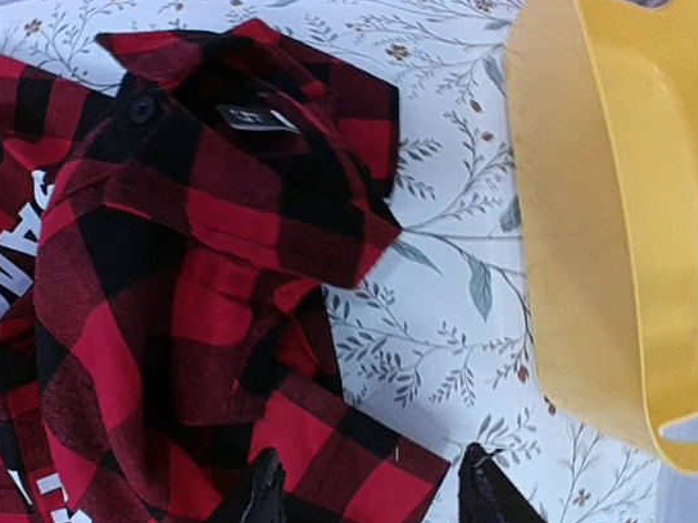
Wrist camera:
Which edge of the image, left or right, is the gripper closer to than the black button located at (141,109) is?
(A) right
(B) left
A
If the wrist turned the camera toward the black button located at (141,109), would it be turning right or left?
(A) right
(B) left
B
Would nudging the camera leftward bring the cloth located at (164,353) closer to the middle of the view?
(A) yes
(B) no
A
